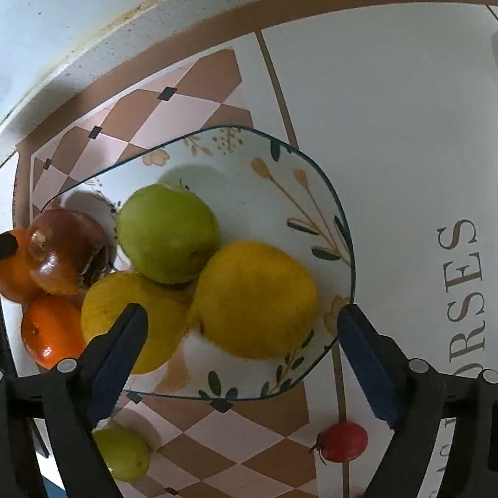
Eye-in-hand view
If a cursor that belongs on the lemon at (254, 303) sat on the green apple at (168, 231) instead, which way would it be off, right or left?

left

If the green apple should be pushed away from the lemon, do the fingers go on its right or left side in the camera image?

right

